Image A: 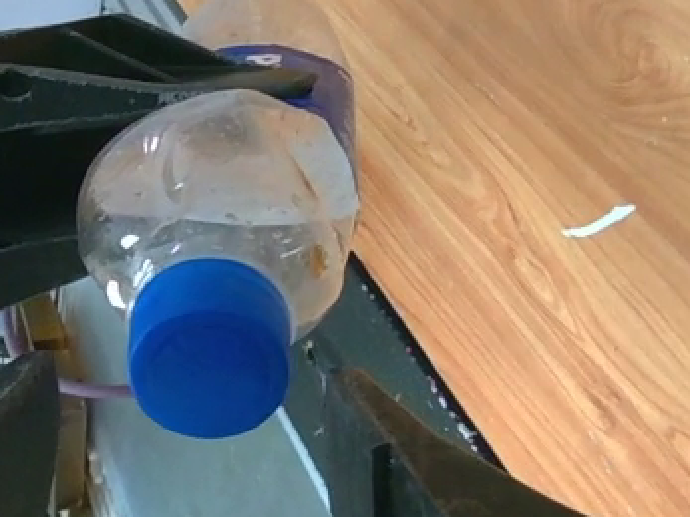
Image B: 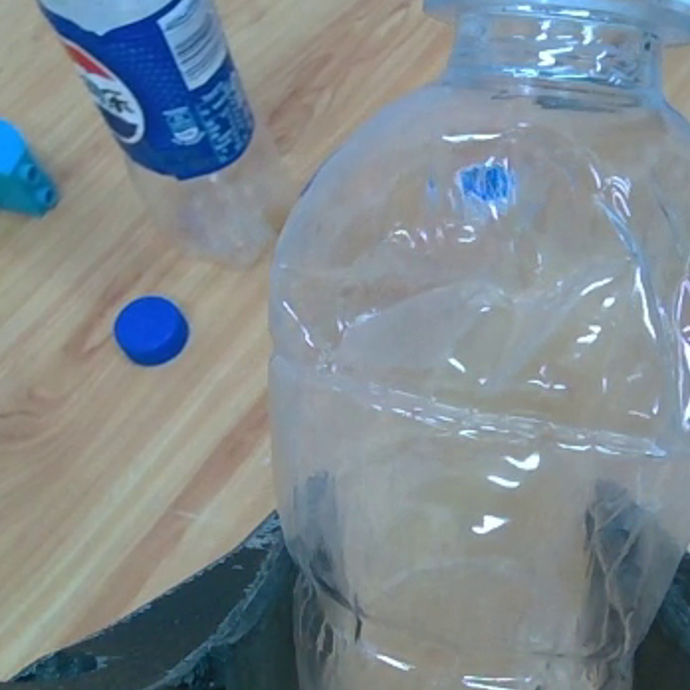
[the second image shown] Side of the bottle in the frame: right.
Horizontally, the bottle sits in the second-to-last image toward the left.
